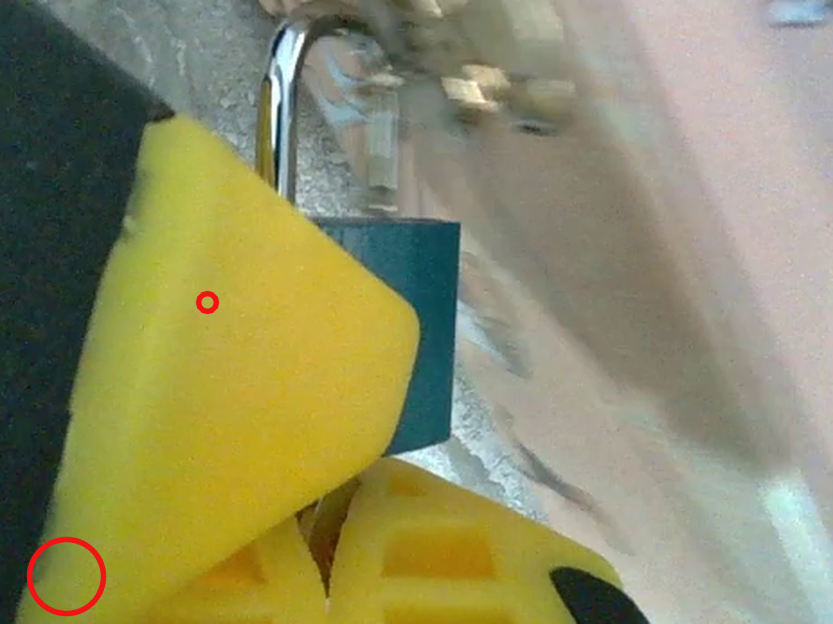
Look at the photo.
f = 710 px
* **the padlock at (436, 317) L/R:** Right.
